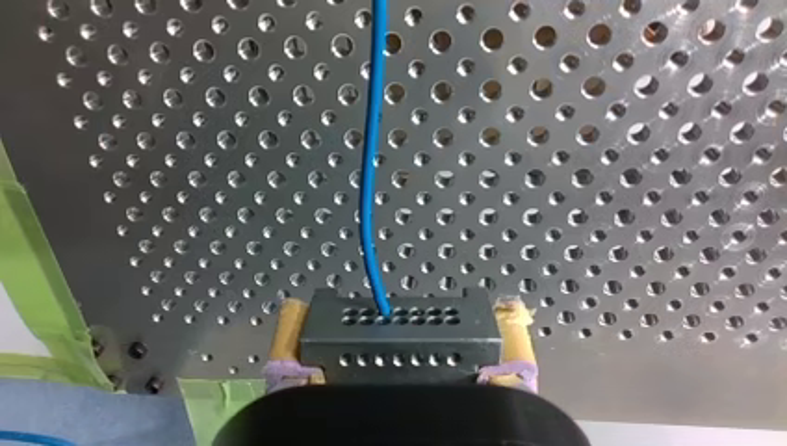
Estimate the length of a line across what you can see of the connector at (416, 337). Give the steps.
Physical size ≈ 3.8 cm
Opposite edges: (301, 337), (498, 337)
Size in pixels = 498 − 301 = 197 px
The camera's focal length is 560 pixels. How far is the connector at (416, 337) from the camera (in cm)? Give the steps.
Depth = focal length × physical size ÷ size in pixels = 560 × 3.8 ÷ 197 = 10.8 cm
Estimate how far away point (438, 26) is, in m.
0.217
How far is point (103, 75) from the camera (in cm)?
24.8
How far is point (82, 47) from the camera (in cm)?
24.0
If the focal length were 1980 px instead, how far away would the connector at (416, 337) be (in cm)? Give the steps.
Depth = focal length × physical size ÷ size in pixels = 1980 × 3.8 ÷ 197 = 38.2 cm
